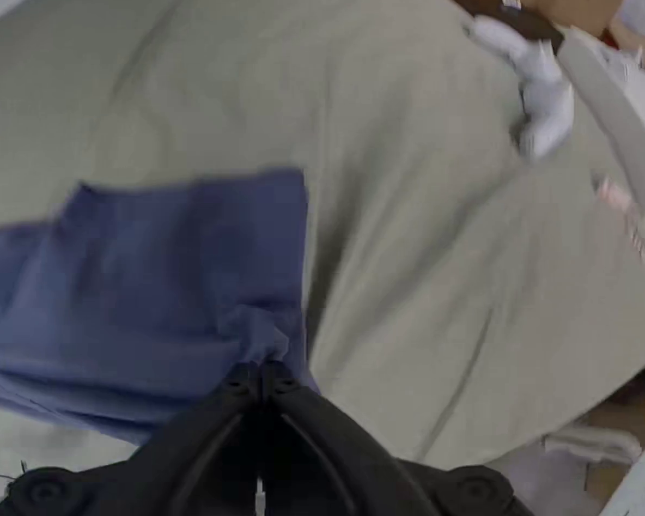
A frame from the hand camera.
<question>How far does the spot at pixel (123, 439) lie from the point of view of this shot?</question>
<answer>Approx. 14.1 centimetres</answer>
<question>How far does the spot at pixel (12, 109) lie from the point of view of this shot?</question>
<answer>Approx. 22.0 centimetres</answer>
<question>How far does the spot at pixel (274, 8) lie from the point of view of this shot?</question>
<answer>Approx. 28.7 centimetres</answer>
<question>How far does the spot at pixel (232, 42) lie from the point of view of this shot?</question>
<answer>Approx. 25.9 centimetres</answer>
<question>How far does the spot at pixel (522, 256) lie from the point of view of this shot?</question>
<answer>Approx. 20.5 centimetres</answer>
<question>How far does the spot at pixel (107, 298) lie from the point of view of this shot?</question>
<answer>Approx. 16.4 centimetres</answer>
